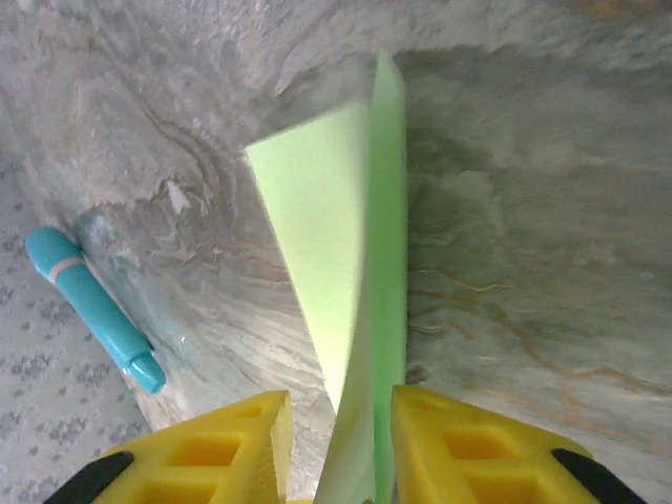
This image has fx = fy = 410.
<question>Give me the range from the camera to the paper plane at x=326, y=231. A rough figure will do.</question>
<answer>About 13 cm.</answer>
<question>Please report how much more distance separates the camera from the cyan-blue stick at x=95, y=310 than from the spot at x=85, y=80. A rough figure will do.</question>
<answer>The cyan-blue stick at x=95, y=310 is farther by 17 cm.</answer>
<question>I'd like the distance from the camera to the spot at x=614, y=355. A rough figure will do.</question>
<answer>I'd say 9 cm.</answer>
